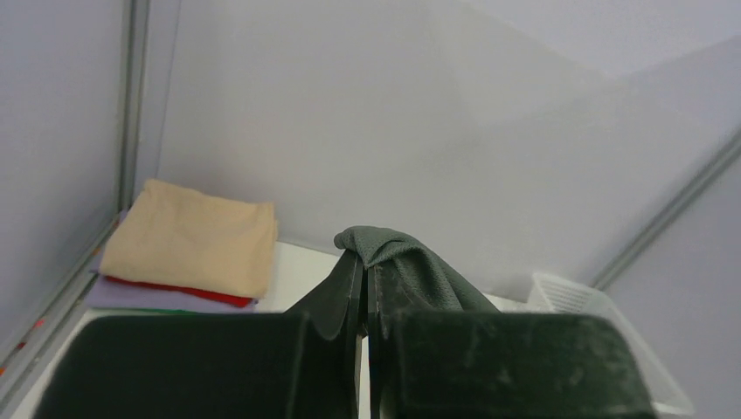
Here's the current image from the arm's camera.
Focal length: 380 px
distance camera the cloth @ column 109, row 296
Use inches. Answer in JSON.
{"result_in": 22.1}
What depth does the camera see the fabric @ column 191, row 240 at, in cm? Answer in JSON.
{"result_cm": 63.4}
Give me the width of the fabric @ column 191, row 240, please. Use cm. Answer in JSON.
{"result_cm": 24.6}
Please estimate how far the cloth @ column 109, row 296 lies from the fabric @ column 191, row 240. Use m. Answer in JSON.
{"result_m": 0.140}
